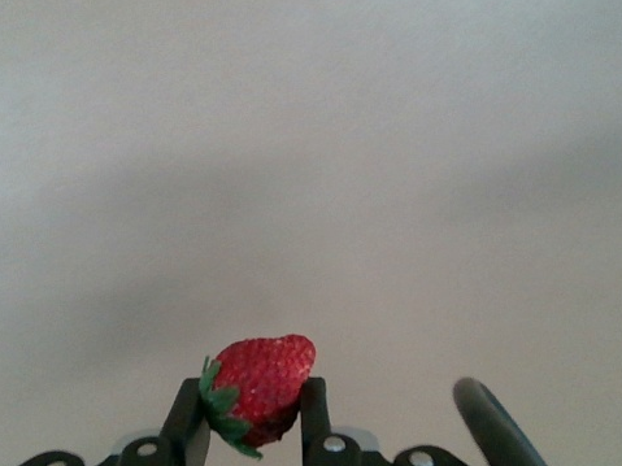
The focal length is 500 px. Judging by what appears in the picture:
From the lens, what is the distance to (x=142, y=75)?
12.94 inches

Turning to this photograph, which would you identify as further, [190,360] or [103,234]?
[190,360]

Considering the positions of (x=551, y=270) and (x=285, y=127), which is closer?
(x=285, y=127)

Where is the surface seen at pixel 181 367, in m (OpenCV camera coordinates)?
(-0.103, 0.107, 0.397)

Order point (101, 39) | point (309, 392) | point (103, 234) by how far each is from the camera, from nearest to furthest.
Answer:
1. point (309, 392)
2. point (101, 39)
3. point (103, 234)

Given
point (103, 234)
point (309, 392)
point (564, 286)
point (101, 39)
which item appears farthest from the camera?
point (564, 286)

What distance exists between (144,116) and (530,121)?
0.264 metres

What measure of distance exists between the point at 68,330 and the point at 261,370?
0.298 meters

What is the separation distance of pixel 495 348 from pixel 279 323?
169mm

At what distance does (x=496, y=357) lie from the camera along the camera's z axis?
402 mm

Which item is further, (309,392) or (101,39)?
(101,39)

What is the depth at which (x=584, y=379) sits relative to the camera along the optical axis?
0.411 metres

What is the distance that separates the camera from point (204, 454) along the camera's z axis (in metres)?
0.153

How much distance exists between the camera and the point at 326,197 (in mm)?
359

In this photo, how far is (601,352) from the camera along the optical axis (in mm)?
404

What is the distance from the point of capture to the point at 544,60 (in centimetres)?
33.7

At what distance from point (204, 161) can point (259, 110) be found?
0.052 meters

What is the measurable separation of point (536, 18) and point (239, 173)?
221 mm

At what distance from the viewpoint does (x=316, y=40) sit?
32.7 centimetres

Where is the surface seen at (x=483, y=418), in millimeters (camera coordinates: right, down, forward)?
(35, 38, 104)

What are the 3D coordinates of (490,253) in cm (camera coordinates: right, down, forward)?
(13.1, 1.5, 37.6)

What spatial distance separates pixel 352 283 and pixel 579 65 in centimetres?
21.4

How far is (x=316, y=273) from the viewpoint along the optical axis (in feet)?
1.233
